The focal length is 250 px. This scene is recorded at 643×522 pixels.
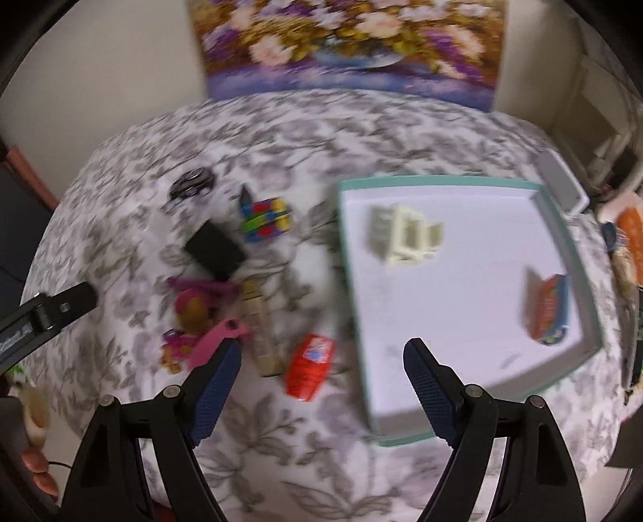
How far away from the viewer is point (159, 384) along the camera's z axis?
18.8cm

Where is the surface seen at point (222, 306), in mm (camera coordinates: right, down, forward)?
(-91, 28, 217)

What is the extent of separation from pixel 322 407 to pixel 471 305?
157 millimetres

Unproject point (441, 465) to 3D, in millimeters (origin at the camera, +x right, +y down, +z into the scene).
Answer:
(101, 158, 142)

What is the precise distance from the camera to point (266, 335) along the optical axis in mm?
184

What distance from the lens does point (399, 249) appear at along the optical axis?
189 millimetres

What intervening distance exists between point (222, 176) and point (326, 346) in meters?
0.252

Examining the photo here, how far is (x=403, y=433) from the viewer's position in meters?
0.159

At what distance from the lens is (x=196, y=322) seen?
0.595 ft

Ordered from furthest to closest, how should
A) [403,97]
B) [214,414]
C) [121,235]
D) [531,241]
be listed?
[403,97], [121,235], [531,241], [214,414]

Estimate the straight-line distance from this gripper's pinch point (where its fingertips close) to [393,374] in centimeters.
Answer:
8.7

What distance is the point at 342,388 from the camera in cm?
18.1

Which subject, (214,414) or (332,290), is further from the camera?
(332,290)

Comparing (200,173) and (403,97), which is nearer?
(200,173)

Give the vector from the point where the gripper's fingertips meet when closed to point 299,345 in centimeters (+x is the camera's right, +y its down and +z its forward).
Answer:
(-1.8, 2.1, 6.8)

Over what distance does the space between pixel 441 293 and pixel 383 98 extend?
0.357 metres

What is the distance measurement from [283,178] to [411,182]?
0.145 meters

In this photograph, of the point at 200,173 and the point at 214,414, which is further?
the point at 200,173

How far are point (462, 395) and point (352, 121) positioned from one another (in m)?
0.362

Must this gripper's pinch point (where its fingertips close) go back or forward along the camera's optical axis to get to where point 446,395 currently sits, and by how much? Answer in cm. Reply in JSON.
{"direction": "back", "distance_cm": 6.1}

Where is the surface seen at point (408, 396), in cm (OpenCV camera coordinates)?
(7.0, 9.6, 17.1)

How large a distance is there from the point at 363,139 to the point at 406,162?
68 millimetres

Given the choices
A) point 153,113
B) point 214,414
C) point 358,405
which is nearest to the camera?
point 214,414

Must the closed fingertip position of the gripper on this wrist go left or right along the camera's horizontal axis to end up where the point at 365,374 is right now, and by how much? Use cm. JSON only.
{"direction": "right", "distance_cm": 3.0}

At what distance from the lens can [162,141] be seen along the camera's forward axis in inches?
14.31

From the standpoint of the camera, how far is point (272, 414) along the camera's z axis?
6.90 inches

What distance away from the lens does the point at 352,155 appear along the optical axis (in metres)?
0.275
